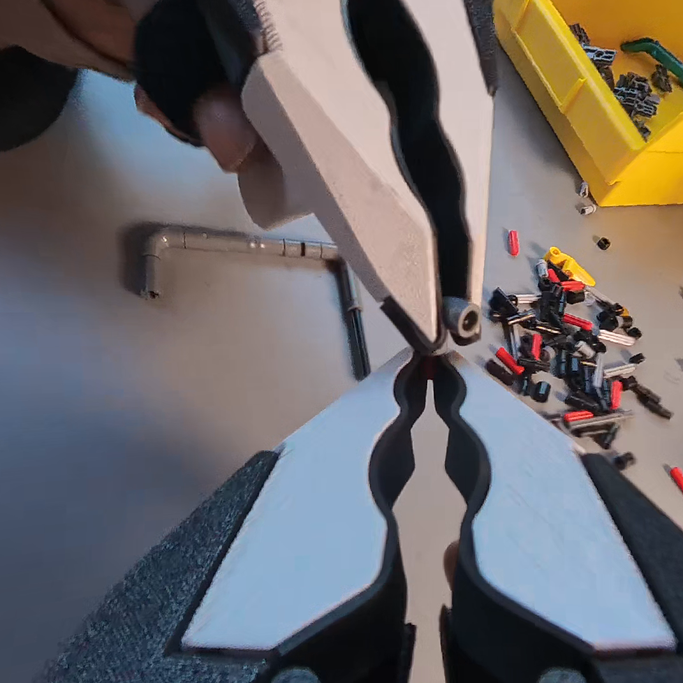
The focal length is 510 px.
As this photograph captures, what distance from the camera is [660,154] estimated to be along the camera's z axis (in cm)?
28.5

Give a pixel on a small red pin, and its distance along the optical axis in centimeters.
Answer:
[511,362], 24.0 centimeters

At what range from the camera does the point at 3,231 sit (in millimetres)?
223

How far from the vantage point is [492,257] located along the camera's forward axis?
28.1 cm

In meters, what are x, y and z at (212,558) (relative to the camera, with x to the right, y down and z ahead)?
(-0.017, 0.032, 0.076)

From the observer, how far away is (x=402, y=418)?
0.338 ft

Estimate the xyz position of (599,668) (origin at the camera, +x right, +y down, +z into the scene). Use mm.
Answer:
(31, 39, 52)

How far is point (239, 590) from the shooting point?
0.07m

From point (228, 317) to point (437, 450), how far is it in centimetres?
10.2

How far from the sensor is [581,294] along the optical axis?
27.4cm

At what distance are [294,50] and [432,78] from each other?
37 millimetres

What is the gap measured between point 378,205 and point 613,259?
0.26 metres

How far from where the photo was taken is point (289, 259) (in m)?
0.25

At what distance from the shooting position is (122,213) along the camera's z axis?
0.24 metres
